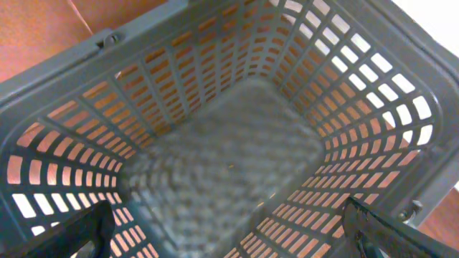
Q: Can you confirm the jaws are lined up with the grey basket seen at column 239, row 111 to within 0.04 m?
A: no
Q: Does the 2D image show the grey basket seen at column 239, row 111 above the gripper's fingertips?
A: yes
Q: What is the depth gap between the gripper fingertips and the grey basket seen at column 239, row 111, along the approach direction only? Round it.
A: 37 cm
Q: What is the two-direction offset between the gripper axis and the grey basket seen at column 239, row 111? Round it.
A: 2 cm to the right, 10 cm down
